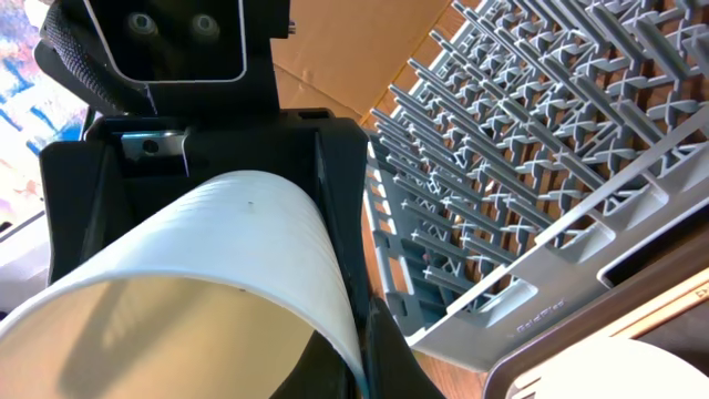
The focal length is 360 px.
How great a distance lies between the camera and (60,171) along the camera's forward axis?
0.369 feet

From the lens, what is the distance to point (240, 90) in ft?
0.450

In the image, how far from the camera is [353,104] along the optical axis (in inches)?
33.83

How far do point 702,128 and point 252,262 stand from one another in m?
0.275

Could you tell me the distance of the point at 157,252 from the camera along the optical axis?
6.4 centimetres

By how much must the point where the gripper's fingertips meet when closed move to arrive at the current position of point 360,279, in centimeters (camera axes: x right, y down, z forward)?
(0.3, -1.1, 0.9)

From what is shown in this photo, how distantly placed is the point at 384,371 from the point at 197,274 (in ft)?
0.118

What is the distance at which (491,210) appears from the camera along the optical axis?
42.8 cm

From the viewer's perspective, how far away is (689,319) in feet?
0.811

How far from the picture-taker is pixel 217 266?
6.3 centimetres

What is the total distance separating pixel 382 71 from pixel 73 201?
77.7 cm

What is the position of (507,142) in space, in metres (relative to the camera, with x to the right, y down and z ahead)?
(0.190, -0.067, 0.436)

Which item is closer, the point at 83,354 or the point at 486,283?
the point at 83,354

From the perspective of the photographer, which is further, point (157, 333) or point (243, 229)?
point (157, 333)

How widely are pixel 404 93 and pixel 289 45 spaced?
0.350m

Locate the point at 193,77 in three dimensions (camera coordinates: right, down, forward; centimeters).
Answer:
(-5.7, -4.3, 12.8)

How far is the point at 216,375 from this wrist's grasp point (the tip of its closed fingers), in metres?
0.049

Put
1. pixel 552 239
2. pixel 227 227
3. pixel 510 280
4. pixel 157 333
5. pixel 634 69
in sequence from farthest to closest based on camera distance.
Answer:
pixel 634 69 → pixel 510 280 → pixel 552 239 → pixel 157 333 → pixel 227 227

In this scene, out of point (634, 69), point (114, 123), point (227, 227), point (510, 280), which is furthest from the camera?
point (634, 69)

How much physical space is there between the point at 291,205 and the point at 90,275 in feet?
0.187

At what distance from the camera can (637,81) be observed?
32.8 centimetres

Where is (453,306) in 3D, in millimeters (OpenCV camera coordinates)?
(86, 91, 300)

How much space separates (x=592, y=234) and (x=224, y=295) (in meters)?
0.264

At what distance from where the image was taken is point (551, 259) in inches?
10.48

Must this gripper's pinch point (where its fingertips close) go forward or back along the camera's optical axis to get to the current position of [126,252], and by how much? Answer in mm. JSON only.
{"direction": "back", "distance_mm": 28}

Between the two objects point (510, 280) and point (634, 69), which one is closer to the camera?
point (510, 280)

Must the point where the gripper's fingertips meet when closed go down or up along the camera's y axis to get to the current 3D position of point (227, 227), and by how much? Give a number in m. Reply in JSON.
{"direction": "up", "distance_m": 0.028}
